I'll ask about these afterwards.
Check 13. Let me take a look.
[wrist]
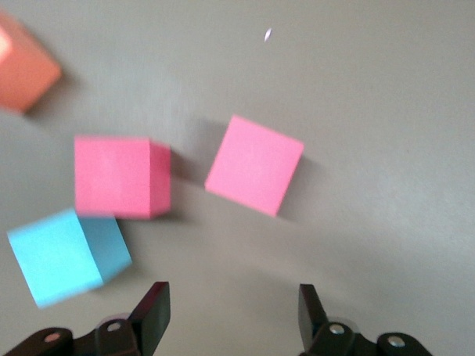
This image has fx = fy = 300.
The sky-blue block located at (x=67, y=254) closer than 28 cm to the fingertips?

Yes.

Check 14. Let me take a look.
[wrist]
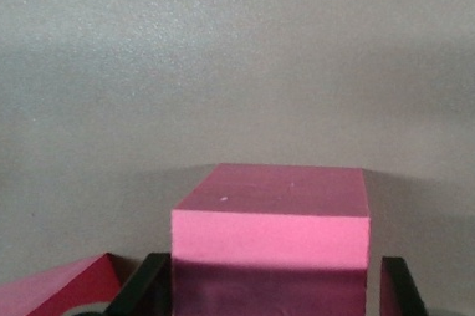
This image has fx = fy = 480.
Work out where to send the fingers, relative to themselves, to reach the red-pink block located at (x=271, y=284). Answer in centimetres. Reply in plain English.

0.0 cm to the left, 1.1 cm up and 1.8 cm back in the gripper frame.

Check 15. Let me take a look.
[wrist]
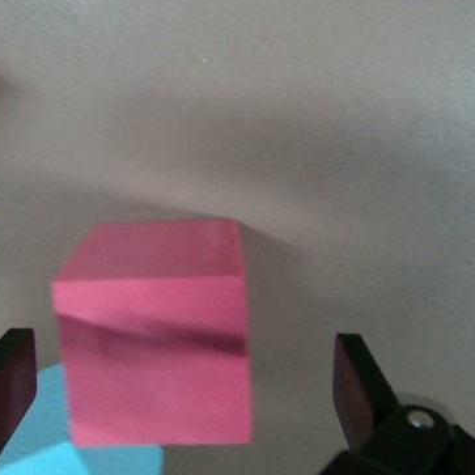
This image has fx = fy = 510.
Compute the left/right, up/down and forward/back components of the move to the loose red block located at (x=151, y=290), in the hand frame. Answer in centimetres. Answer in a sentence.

Move 1.0 cm to the left, 2.4 cm up and 0.6 cm back.

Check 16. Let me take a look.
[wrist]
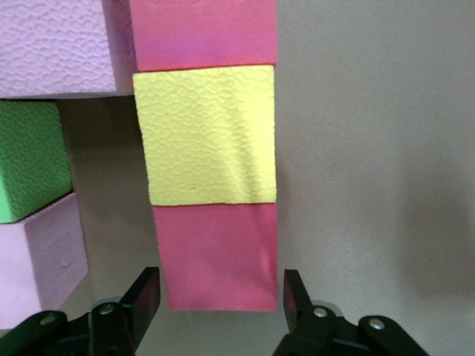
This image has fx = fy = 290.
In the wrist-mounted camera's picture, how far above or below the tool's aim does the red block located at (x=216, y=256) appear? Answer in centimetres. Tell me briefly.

2.6 cm up in the wrist view.

